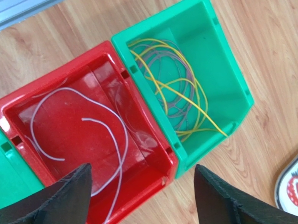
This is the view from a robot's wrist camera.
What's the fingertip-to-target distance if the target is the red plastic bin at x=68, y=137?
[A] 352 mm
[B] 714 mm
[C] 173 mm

C

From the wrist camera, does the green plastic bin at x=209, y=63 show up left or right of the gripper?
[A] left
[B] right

B

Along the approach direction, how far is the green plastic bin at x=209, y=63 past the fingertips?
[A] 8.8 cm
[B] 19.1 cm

B

